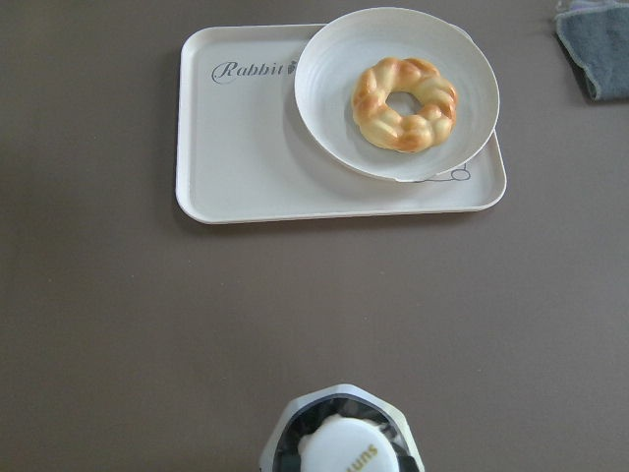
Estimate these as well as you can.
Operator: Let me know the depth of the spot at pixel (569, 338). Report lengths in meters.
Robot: 0.391
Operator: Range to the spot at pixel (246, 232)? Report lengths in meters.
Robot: 0.412
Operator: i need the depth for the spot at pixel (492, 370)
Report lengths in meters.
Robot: 0.379
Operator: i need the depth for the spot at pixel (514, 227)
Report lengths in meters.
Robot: 0.425
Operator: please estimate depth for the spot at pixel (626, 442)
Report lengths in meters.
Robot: 0.363
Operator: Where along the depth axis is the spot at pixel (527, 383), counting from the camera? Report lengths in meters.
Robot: 0.377
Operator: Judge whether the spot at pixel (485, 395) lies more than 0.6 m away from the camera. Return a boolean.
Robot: false
